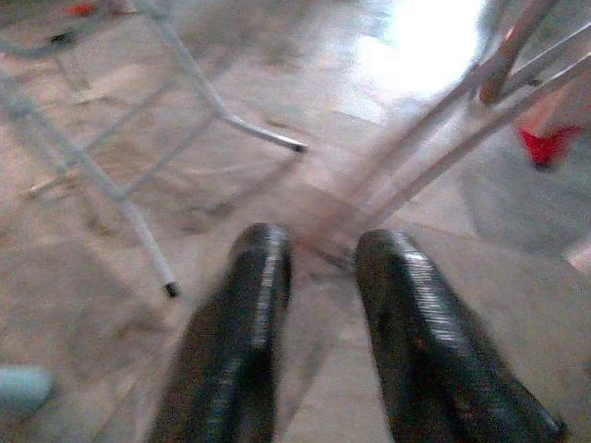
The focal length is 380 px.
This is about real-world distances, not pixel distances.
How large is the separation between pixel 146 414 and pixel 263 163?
64.3 cm

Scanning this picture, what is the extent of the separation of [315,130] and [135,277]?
1.990ft

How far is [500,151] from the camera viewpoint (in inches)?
37.40

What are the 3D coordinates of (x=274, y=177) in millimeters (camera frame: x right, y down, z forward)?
(-64, -114, 982)

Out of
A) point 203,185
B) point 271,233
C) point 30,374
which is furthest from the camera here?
point 203,185

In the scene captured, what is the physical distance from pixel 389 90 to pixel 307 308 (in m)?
0.70

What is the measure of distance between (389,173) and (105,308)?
749mm

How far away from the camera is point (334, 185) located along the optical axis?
945 mm

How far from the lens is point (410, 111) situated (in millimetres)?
1059

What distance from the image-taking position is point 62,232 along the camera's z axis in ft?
3.21

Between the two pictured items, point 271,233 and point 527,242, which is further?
point 527,242

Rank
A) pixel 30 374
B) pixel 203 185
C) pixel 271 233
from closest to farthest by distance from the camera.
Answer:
pixel 271 233 < pixel 30 374 < pixel 203 185

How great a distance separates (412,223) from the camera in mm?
867

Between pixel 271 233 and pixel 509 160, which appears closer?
pixel 271 233

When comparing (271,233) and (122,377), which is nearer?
(271,233)

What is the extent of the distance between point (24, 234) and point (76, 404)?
0.48m

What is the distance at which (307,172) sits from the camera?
0.98m

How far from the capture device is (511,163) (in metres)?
0.93

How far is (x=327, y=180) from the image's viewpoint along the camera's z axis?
0.96 meters

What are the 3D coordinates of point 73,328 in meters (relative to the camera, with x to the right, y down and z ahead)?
(-0.514, 0.244, 0.848)

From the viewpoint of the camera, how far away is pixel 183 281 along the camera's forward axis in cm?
86.2

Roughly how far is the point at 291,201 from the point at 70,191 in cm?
64.0

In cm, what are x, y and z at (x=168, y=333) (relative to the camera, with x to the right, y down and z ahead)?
(-28.5, 24.5, 81.5)
